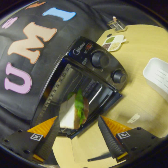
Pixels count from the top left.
Depth estimate for the small white scrap near (133, 118), please. (Unit: inches) A rough figure will do.
Answer: 6
Report the depth difference of the spot at (92, 108) with respect to the spot at (105, 141). (Unit: inches) A rough figure will do.
Answer: 6
Which is the more distant of the black toaster oven near (91, 70) and the spot at (113, 90)?
Answer: spot at (113, 90)
Distance of the spot at (81, 140) from the lens? (Unit: inches) A rough figure will do.
Answer: 9
Estimate how far from the lens the spot at (106, 125) is. (Unit: inches) A rough figure will do.
Answer: 4
